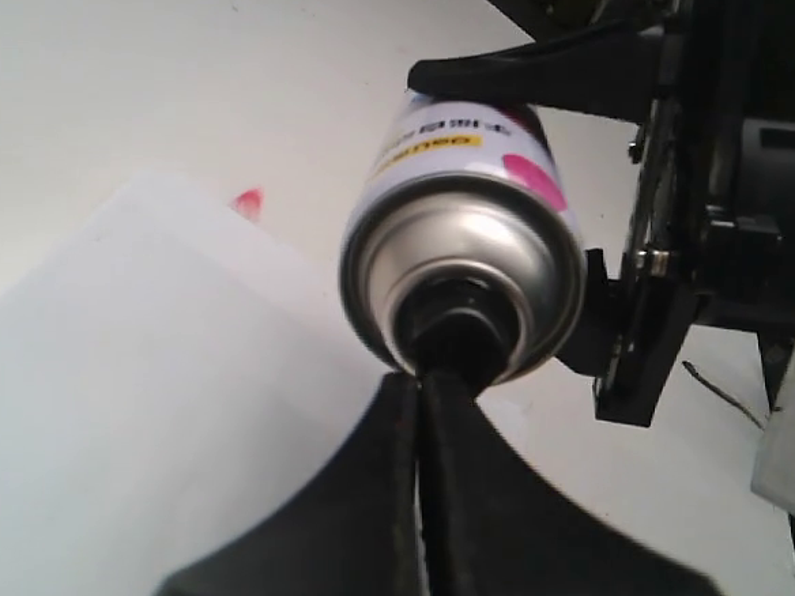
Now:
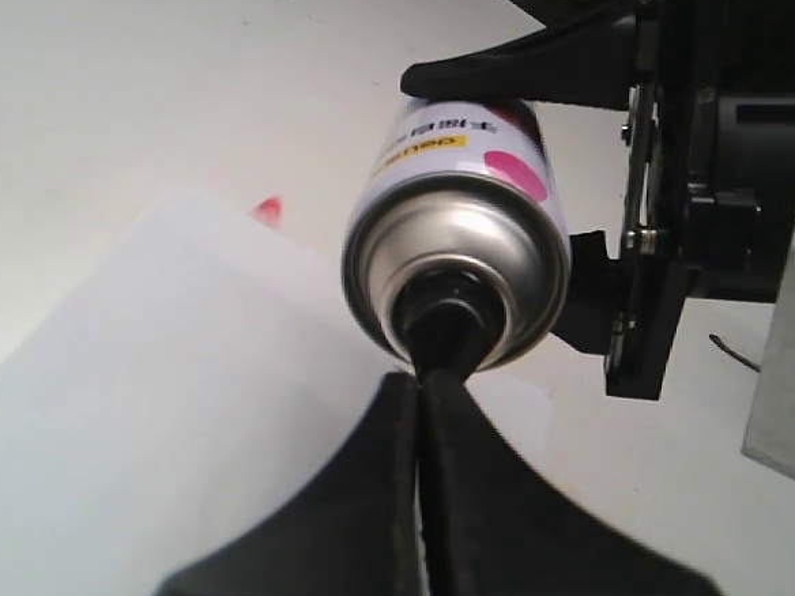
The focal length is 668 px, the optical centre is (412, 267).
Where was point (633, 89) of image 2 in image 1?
[654, 103]
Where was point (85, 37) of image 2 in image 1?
[66, 7]
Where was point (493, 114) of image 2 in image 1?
[505, 118]
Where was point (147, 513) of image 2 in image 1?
[102, 520]
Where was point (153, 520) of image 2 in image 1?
[108, 528]
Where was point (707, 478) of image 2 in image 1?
[678, 507]
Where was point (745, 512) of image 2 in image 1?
[714, 544]
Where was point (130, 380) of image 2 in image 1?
[92, 374]
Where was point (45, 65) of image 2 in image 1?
[22, 33]
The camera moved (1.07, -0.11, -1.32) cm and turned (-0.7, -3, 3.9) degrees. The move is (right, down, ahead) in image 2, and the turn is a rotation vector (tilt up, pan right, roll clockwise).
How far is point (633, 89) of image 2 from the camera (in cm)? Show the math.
Same point in image 1: (654, 103)
Lens distortion: small
Corrected for the turn = (654, 103) rotated by (0.7, 3, -3.9) degrees = (683, 73)
Parallax in x = 683 − 633 = 50 px
Pixels from centre = 683 − 412 = 271 px
Depth = (focal length × move right − pixels from centre × move ahead) ÷ parallax = (668 × 1.07 − 271 × (-1.32)) ÷ 50 = (714.76 − (-357.72)) ÷ 50 = 1072.48 ÷ 50 = 21.4 cm
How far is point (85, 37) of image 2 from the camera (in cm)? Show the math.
Same point in image 1: (66, 7)
Lens distortion: small
Corrected for the turn = (66, 7) rotated by (0.7, 3, -3.9) degrees = (91, 27)
Parallax in y = 27 − 37 = -10 px
Pixels from centre = 27 − 267 = -240 px
Depth = (focal length × move down − pixels from centre × move ahead) ÷ parallax = (668 × (-0.11) − (-240) × (-1.32)) ÷ (-10) = (-73.48 − 316.8) ÷ (-10) = -390.28 ÷ (-10) = 39.0 cm
